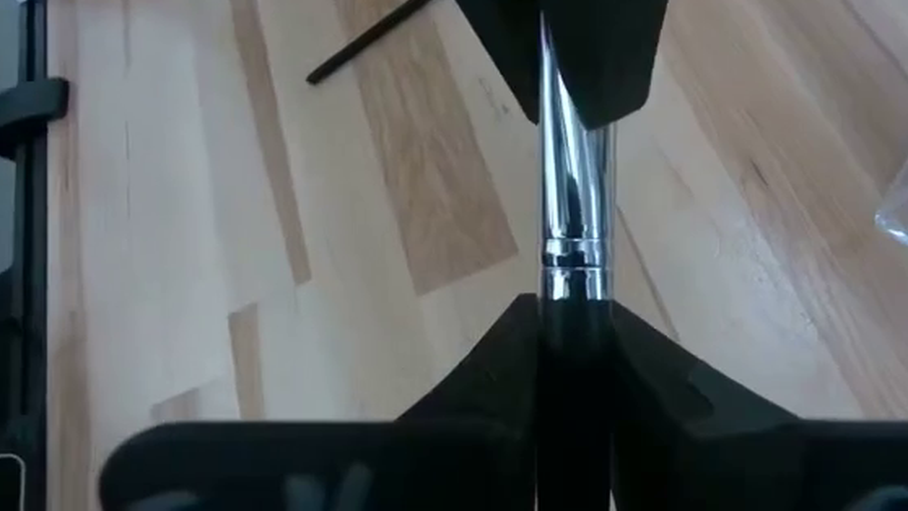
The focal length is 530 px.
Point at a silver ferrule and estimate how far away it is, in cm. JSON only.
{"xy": [578, 150], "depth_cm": 8.5}
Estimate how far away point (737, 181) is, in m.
0.20
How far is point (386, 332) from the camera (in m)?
0.22
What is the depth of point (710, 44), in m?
0.22
